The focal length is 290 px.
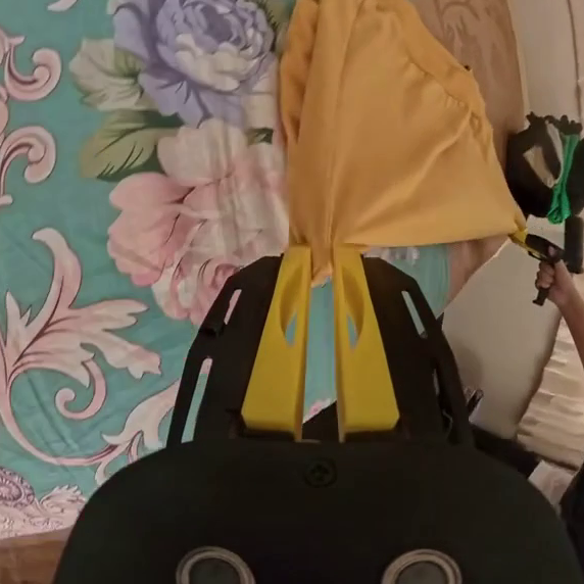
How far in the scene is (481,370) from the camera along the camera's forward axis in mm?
1403

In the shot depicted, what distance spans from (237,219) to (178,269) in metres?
0.046

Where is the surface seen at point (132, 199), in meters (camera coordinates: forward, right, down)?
(0.128, -0.082, -0.044)

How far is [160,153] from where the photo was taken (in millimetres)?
130

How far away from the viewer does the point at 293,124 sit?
168mm

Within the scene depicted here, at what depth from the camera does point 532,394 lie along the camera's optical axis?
46.97 inches

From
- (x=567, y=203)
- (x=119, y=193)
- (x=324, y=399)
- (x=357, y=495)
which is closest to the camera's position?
(x=357, y=495)

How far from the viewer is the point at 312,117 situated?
0.532 ft

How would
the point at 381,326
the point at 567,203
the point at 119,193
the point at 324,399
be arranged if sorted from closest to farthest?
the point at 381,326
the point at 119,193
the point at 324,399
the point at 567,203

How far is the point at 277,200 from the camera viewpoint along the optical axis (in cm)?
17.9

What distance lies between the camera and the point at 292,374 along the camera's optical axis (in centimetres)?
7.7

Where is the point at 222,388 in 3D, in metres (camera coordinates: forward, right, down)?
(0.074, -0.019, 0.026)

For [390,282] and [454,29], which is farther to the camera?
[454,29]

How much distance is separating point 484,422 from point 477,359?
1.632 ft

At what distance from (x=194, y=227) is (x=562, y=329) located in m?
1.547

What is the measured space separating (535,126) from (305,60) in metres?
0.734

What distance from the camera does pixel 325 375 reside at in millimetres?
245

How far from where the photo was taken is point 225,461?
0.055 m

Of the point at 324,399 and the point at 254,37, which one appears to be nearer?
the point at 254,37

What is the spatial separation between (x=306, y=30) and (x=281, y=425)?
0.238 m

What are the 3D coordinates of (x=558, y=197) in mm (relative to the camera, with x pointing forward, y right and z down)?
(502, 684, -222)

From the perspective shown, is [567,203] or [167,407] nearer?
[167,407]

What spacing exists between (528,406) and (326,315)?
1733 millimetres
